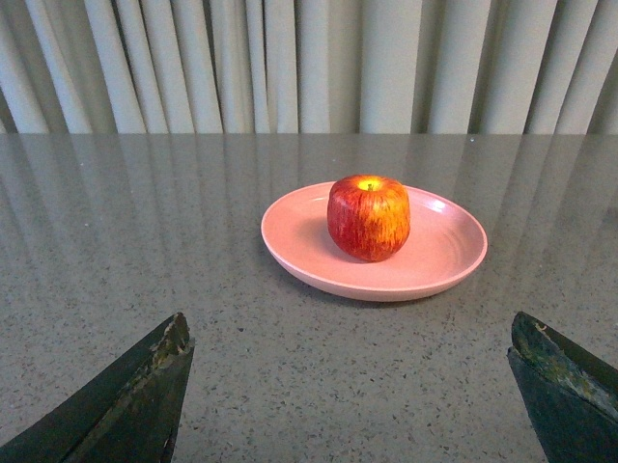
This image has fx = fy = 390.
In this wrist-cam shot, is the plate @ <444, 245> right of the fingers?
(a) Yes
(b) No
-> a
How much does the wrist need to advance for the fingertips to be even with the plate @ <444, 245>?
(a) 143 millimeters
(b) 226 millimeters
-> b
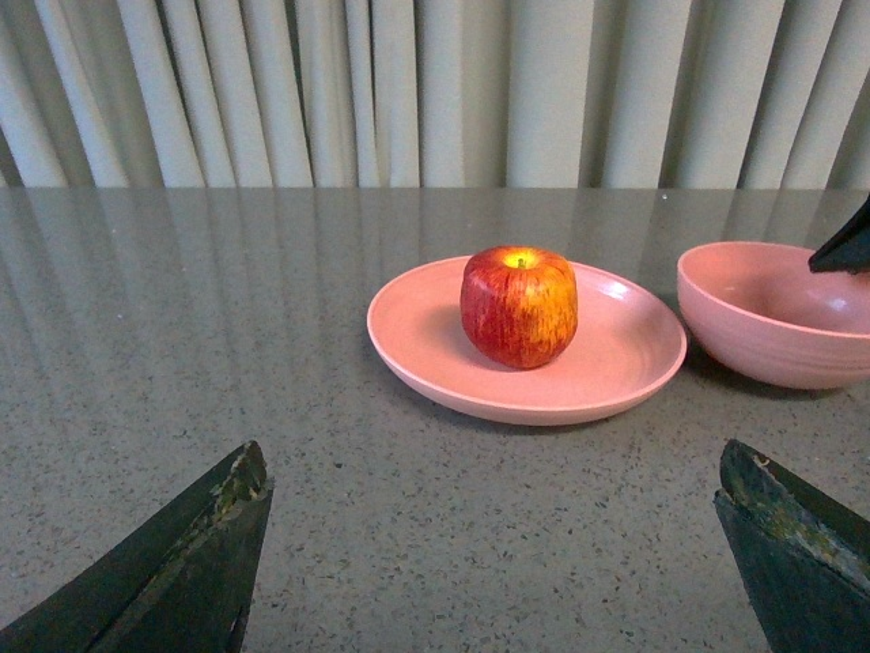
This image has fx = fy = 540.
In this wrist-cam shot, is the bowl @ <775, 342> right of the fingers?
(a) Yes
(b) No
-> a
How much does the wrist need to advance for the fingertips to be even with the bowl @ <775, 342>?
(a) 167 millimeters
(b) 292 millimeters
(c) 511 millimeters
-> a
